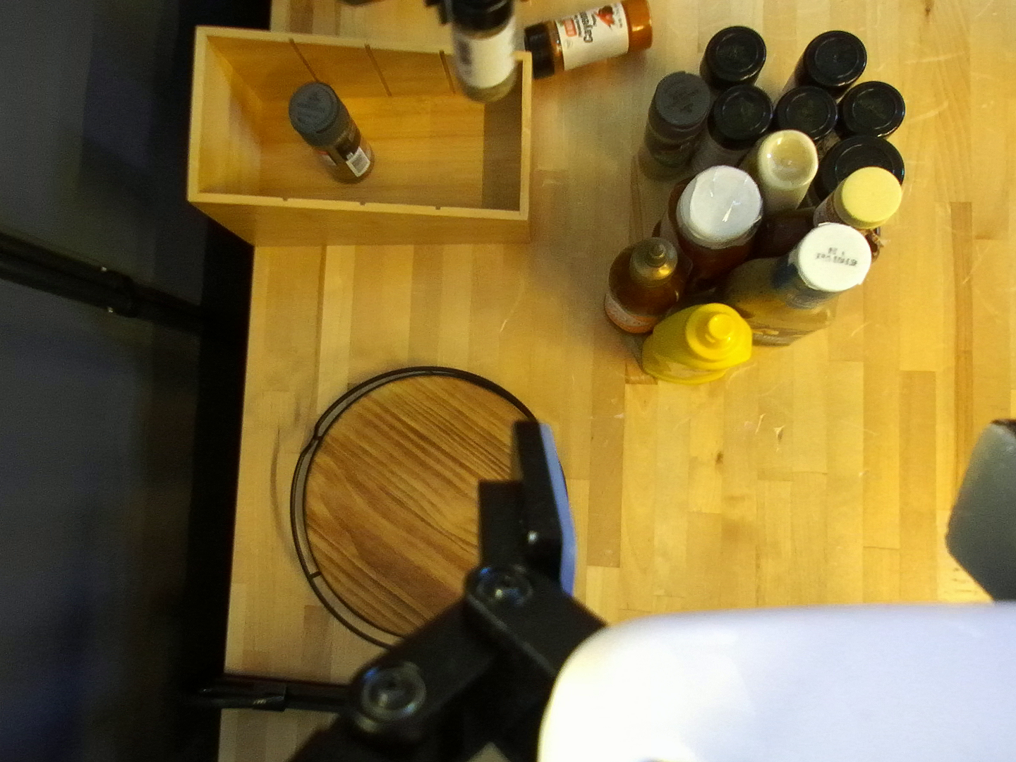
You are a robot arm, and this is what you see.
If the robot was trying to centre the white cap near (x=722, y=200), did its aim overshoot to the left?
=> Yes.
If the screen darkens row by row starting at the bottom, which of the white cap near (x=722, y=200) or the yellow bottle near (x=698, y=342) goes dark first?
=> The yellow bottle.
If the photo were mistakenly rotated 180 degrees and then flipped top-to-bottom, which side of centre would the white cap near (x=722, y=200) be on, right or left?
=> Left.
